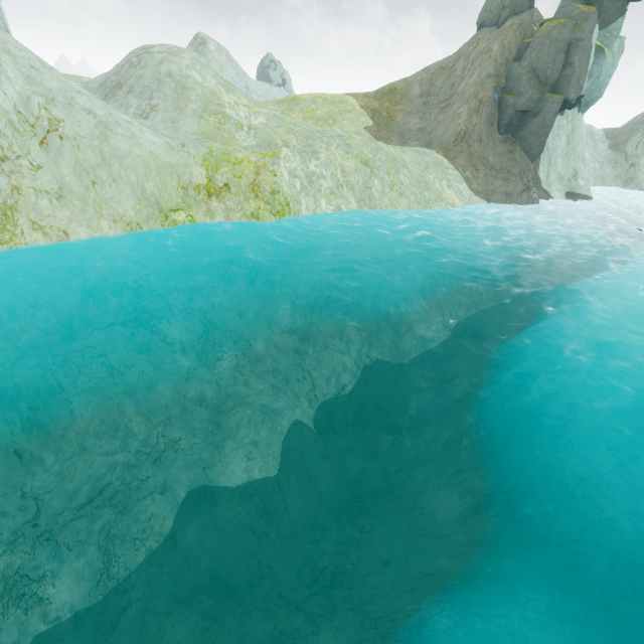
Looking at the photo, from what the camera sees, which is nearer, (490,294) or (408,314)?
(408,314)

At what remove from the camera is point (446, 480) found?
12.1 meters

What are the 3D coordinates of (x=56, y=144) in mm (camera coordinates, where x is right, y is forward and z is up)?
(-11335, 13766, 7593)

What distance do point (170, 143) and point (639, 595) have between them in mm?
23287

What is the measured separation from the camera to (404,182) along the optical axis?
2383 centimetres

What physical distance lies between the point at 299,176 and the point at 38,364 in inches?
633

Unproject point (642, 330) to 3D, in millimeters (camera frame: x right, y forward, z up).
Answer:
(11913, 11969, -318)

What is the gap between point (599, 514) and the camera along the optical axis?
805 centimetres

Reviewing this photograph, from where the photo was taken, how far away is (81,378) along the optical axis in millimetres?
11352

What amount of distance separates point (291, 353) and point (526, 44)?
3453cm

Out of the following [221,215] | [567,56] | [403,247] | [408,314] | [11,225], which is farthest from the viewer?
[567,56]

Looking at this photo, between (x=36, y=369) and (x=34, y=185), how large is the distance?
810 cm

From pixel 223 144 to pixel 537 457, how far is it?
21606mm

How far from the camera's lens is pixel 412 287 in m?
19.8

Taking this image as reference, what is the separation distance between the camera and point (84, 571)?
9.44 meters

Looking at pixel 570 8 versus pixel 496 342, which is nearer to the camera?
pixel 496 342

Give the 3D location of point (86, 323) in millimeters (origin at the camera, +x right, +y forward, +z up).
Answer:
(-9040, 12336, -58)

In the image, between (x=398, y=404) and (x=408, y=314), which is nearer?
(x=398, y=404)

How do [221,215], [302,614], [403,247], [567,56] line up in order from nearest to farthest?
[302,614], [221,215], [403,247], [567,56]

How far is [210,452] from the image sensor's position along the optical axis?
39.5ft

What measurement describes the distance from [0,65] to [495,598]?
940 inches

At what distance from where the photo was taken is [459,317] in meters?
22.8

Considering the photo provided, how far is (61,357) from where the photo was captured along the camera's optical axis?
36.8ft
